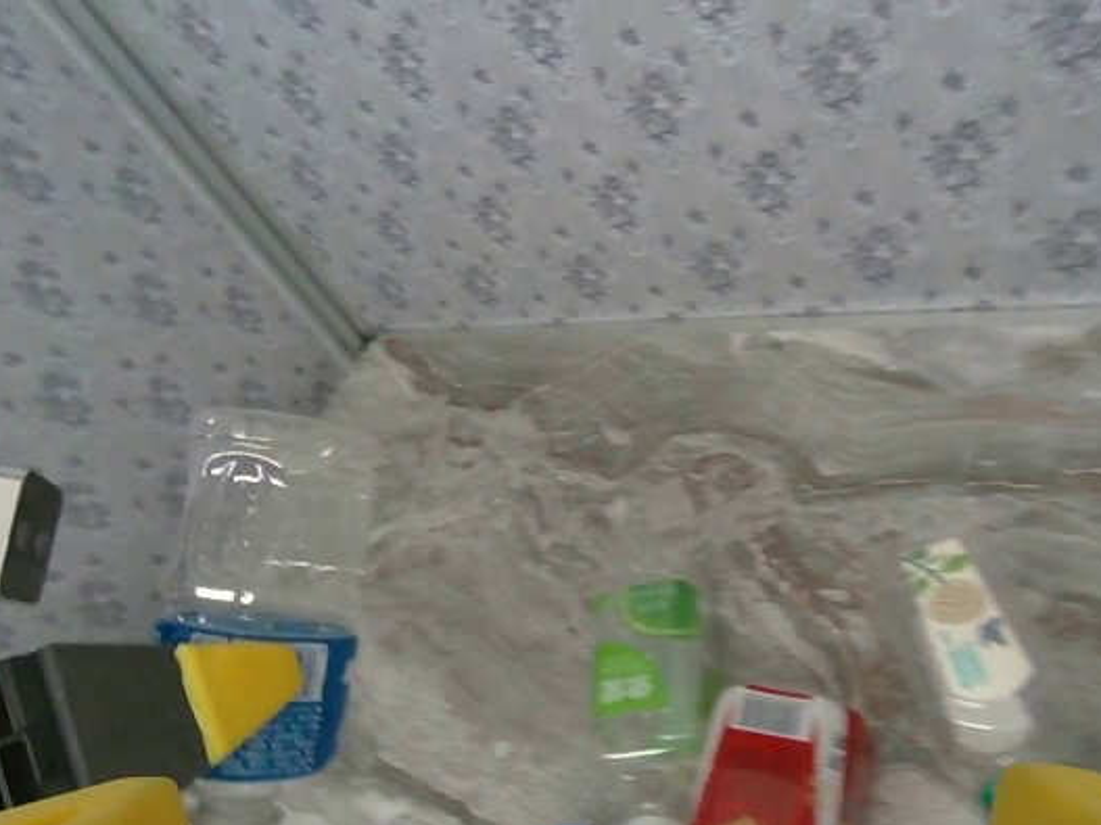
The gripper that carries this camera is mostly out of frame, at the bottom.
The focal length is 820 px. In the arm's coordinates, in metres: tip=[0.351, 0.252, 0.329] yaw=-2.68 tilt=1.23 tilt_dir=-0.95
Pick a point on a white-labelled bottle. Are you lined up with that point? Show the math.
White-labelled bottle: pixel (966, 638)
Spot straight below the gripper: below the image
Gap right in the image ≈ 0.064 m
Gap up in the image ≈ 0.151 m
Image right, in the arm's axes = (cos(yaw), sin(yaw)) = (cos(-2.68), sin(-2.68)) = (-0.895, -0.445)
Image up, in the arm's axes = (-sin(yaw), cos(yaw)) = (0.445, -0.895)
Move = gap right * image right + gap up * image up = 0.064 * (-0.895, -0.445) + 0.151 * (0.445, -0.895) = (0.010, -0.164) m
Goal = tip + move = (0.351, 0.252) + (0.010, -0.164) = (0.361, 0.088) m
Length of the move = sqrt(0.010^2 + (-0.164)^2) = 0.164 m
Lined up (within 0.02 m)? 0.164 >= 0.02, so no
